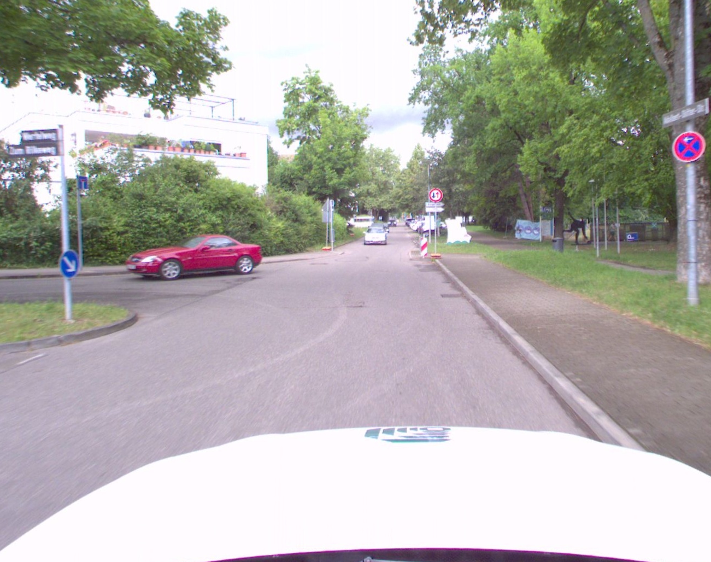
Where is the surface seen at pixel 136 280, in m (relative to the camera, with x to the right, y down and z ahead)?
(-6.29, -0.08, 16.08)

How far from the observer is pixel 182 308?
10.6 m

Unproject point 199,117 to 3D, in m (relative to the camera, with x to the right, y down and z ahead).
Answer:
(-11.12, -11.66, 38.21)

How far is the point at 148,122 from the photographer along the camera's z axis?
111ft

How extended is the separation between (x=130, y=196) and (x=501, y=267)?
44.2 ft

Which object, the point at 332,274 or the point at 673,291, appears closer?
the point at 673,291

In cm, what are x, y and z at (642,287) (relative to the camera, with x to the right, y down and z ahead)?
(513, 11, 910)

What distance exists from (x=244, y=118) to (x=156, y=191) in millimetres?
16488

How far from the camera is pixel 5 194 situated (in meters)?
19.9

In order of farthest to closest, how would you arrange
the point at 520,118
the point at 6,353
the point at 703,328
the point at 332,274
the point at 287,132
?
the point at 287,132, the point at 520,118, the point at 332,274, the point at 6,353, the point at 703,328

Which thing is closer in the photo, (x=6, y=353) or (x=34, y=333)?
(x=6, y=353)

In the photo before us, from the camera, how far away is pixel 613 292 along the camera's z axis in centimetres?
918

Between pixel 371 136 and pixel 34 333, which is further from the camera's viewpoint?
pixel 371 136

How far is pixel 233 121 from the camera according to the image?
115ft

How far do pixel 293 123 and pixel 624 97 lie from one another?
39307mm

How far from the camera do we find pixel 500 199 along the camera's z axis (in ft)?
192

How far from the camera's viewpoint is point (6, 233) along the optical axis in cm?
1828

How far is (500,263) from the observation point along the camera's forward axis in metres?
17.8

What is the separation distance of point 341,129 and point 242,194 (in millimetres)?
24065

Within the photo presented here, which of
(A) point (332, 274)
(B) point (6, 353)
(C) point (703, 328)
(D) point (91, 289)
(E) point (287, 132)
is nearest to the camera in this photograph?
(C) point (703, 328)

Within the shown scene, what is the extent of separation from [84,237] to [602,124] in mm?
23230

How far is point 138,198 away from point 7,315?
12.0 m

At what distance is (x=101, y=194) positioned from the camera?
21.1 metres
